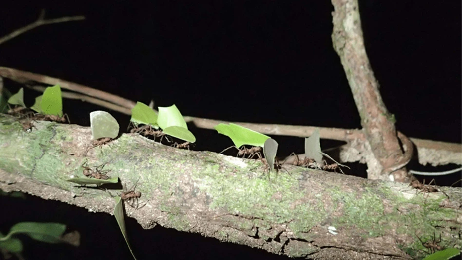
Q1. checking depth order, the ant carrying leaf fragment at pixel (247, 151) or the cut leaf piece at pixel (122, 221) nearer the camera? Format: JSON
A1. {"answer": "cut leaf piece"}

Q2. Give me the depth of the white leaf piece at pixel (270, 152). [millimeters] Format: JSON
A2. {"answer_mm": 172}

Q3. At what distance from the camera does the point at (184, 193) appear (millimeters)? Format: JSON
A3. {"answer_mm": 181}

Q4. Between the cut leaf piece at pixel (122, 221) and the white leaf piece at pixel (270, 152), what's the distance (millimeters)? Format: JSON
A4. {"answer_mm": 60}

